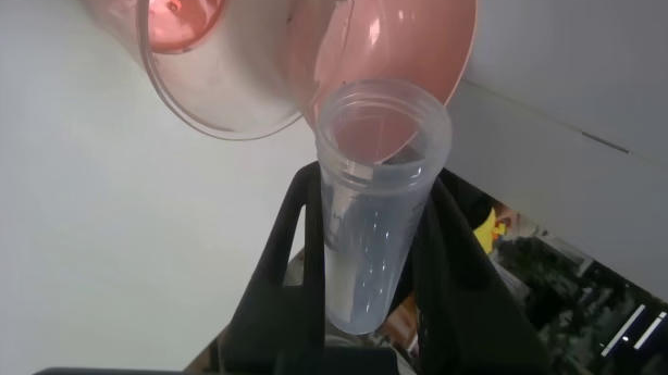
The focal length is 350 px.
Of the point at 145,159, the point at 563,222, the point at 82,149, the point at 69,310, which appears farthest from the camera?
the point at 563,222

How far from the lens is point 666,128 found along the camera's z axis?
28.9cm

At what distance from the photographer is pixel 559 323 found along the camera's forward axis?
3151mm

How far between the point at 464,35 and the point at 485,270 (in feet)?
0.769

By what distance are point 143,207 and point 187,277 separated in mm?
94

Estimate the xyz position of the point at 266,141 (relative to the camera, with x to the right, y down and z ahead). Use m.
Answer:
(-0.055, -0.037, 0.287)

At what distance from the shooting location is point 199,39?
21.1 cm

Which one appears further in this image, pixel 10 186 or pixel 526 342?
pixel 10 186

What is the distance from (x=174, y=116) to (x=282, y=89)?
3.18 inches

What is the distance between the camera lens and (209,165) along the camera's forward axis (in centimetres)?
26.5

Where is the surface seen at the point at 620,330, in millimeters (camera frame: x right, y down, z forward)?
(2429, 1217, 2930)

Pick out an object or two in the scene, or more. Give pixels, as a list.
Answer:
- beaker (197, 58)

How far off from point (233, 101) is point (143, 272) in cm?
15.5

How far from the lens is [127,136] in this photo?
8.48 inches

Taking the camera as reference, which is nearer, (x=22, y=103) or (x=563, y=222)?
(x=22, y=103)

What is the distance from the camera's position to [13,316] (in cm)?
23.1

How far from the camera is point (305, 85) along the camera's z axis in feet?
0.687

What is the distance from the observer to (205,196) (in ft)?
0.911
